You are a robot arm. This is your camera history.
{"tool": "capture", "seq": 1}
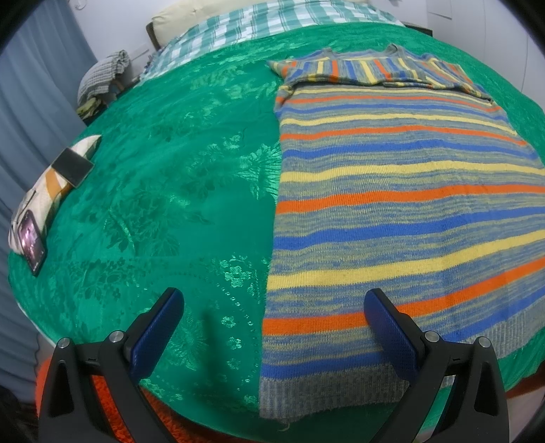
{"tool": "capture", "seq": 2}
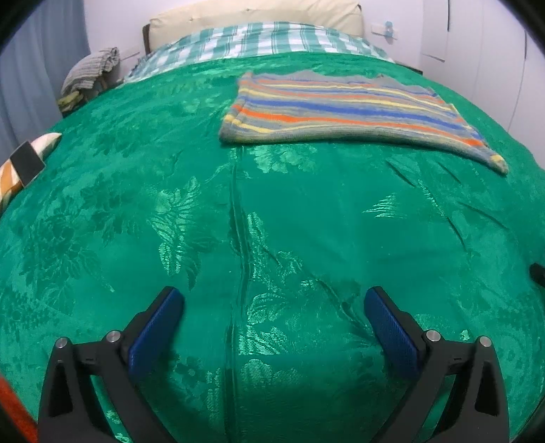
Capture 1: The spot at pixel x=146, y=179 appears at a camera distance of 228 mm.
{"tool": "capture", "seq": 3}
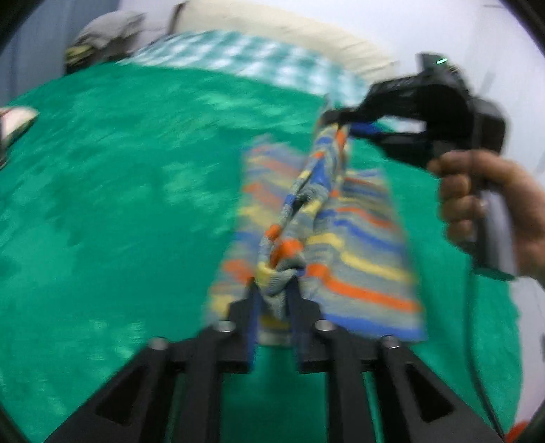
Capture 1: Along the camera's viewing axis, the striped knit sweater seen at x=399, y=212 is 127 mm out.
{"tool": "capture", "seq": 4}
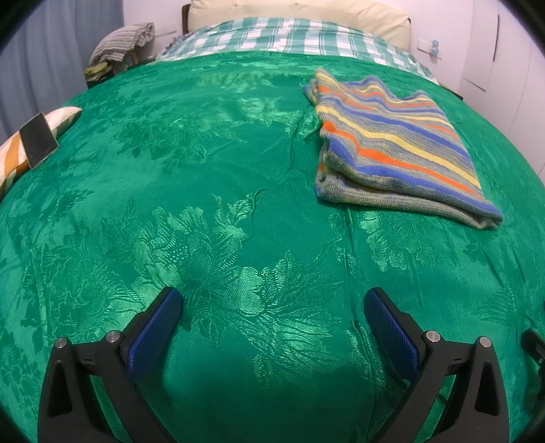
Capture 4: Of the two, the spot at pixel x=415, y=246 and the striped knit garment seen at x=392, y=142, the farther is the striped knit garment seen at x=392, y=142.
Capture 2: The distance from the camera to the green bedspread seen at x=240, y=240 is 109 mm.
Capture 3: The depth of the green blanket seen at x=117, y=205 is 165 mm.
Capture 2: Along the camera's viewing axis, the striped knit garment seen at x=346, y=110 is 209 mm out.
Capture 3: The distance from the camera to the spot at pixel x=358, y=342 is 70 mm.
